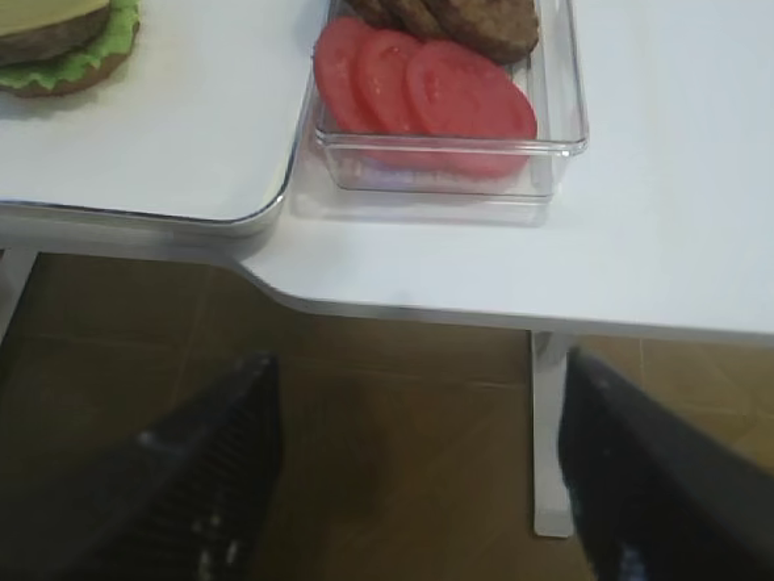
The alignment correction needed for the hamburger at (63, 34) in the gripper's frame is 19 cm to the left and 6 cm up.
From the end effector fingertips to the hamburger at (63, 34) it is 33 cm.
